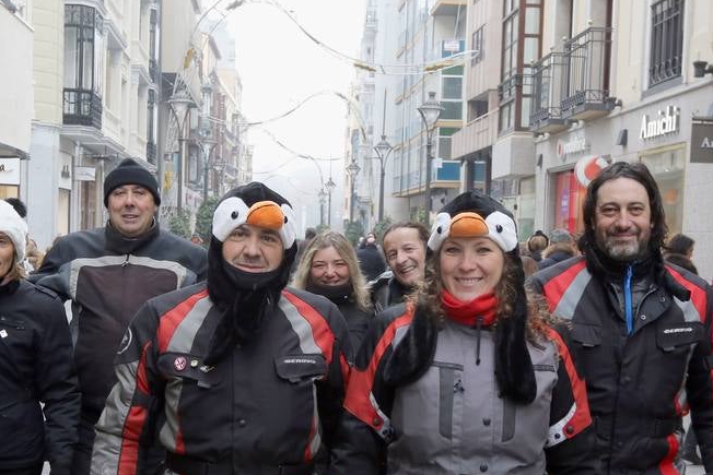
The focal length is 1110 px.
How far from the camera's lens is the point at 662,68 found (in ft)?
52.6

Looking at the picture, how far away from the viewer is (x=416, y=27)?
56.2 m

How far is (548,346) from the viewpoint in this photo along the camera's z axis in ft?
10.7

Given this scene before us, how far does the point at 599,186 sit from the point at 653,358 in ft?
2.03

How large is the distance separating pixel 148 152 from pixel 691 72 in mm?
36187

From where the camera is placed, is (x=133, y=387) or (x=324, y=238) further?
(x=324, y=238)

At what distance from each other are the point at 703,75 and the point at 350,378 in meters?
12.0

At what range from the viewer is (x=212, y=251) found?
329cm

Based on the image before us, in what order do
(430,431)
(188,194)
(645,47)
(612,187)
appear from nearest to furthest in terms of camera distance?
(430,431)
(612,187)
(645,47)
(188,194)

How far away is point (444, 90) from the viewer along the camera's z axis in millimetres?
51910

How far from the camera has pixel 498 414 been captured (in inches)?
123

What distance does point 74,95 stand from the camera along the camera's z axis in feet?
104

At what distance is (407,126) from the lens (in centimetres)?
5802

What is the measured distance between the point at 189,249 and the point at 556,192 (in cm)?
1812

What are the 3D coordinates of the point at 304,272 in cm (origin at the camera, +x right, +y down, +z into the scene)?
(-25, 17, 538)

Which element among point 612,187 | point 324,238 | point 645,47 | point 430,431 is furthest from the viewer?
point 645,47

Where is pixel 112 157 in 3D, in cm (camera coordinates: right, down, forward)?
(-873, -285, 3932)

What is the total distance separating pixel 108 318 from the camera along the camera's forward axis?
4565mm

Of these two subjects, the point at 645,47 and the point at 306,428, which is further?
the point at 645,47

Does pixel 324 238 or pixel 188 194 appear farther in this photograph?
pixel 188 194

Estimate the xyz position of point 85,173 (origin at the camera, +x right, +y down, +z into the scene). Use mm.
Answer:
(-8216, -1959, 33362)

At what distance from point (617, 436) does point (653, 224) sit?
2.35 feet

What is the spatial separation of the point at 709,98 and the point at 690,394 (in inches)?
442
